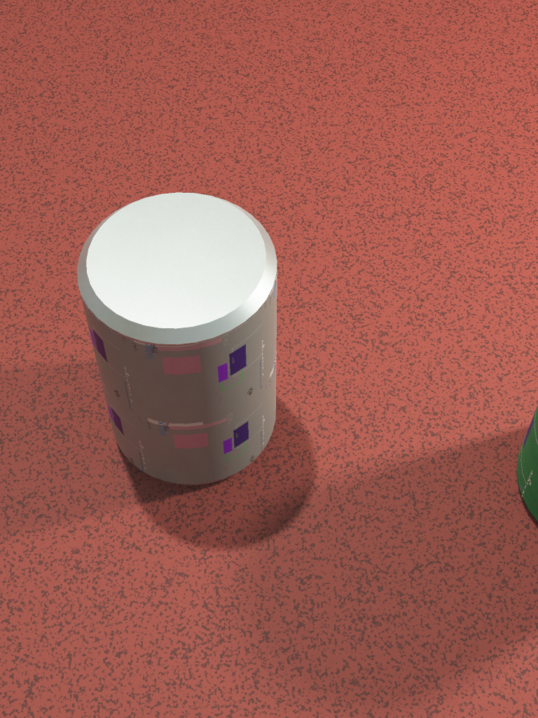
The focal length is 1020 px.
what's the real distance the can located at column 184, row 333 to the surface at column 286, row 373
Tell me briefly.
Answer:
They're about 0.129 m apart.
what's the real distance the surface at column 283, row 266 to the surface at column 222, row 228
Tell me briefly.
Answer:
They're about 0.136 m apart.
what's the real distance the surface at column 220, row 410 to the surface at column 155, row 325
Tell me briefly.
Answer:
They're about 0.056 m apart.
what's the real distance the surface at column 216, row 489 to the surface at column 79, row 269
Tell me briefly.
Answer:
They're about 0.122 m apart.
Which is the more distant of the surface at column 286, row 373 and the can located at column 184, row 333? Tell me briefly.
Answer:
The surface at column 286, row 373, by depth.
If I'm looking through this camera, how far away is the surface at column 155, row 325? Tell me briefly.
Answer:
The camera is 0.355 m from the surface at column 155, row 325.
